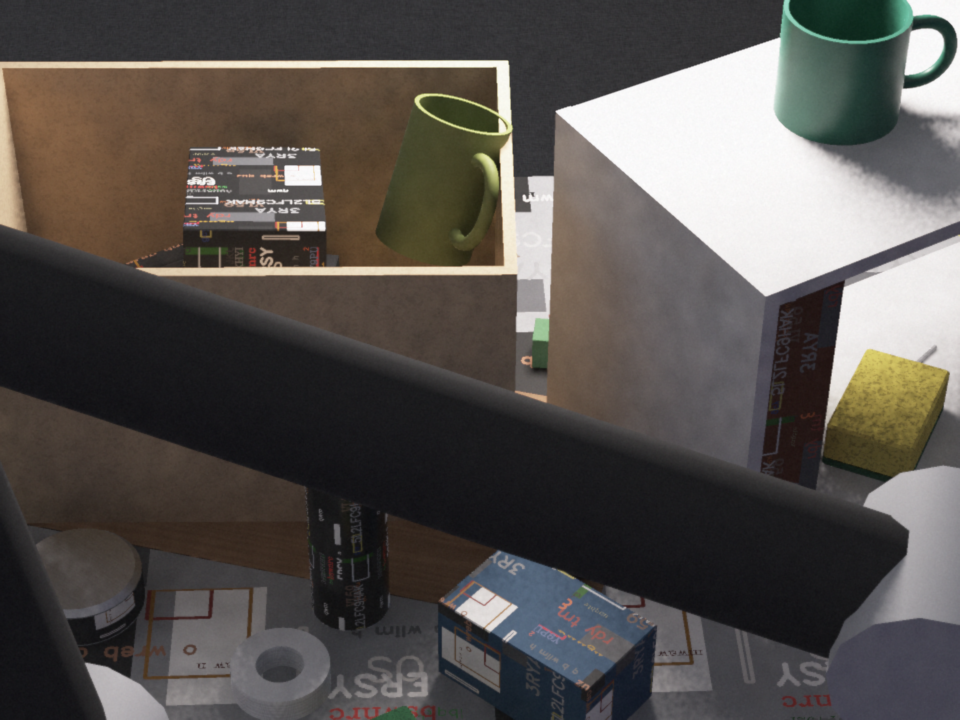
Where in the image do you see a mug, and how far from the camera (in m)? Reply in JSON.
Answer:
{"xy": [443, 181], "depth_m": 1.534}

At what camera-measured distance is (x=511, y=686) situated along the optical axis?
4.628ft

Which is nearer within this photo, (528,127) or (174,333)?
(174,333)

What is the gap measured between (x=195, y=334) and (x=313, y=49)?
8.497 ft

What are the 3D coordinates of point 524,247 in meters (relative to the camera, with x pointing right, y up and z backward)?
(0.037, 0.093, -1.825)

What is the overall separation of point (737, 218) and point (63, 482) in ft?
1.669

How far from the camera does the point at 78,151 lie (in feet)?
5.475

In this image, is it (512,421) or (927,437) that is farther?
(927,437)

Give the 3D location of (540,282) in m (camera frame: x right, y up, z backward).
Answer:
(0.049, 0.063, -1.788)

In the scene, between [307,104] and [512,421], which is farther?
[307,104]

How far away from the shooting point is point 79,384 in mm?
993

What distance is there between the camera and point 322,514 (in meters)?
1.419

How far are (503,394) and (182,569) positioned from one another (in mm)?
586

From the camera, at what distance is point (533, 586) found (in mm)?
1427

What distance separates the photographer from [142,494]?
1.551 m

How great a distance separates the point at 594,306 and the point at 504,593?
0.226m

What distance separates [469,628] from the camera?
4.622ft

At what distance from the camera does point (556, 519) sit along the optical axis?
0.982 m
